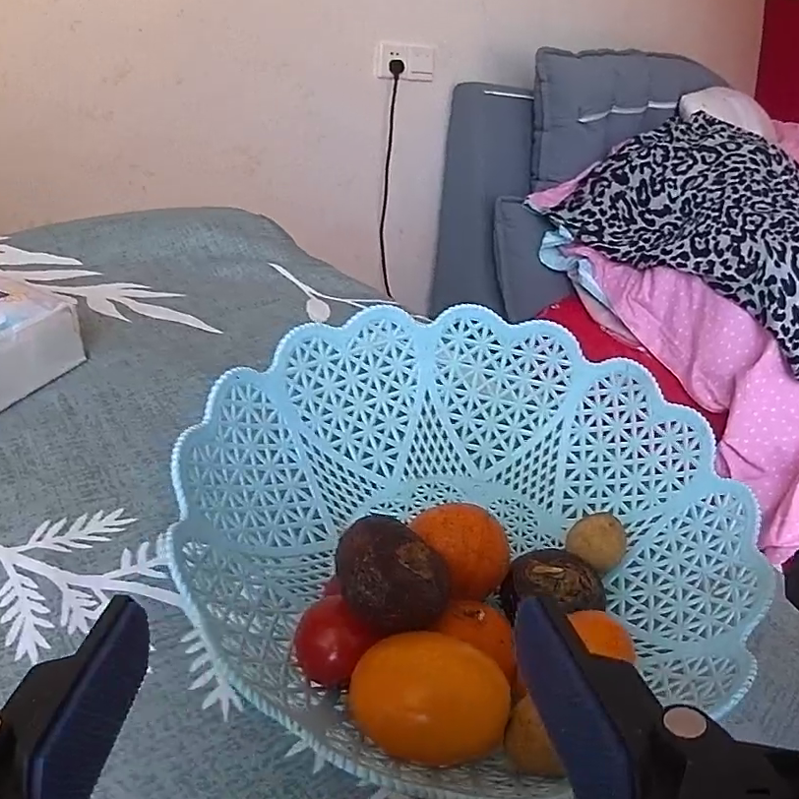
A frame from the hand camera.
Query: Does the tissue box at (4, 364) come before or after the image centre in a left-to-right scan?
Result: before
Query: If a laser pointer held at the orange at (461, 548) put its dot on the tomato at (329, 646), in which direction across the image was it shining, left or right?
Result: left
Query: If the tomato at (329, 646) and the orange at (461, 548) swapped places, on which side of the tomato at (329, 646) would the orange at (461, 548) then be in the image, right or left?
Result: left
